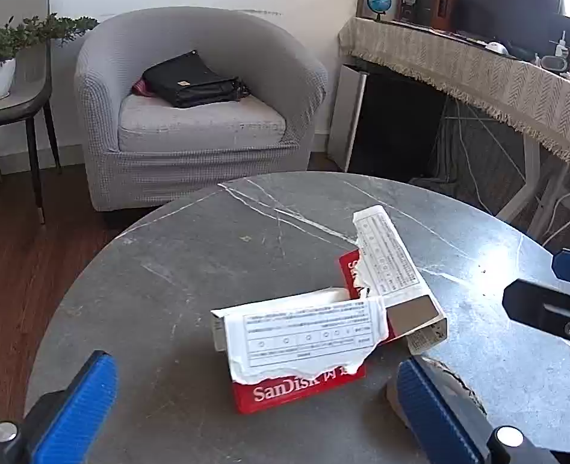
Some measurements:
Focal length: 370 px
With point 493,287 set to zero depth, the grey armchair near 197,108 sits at seventy-eight centimetres.
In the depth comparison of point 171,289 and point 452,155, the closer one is point 171,289.
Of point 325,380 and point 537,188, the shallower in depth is point 325,380.
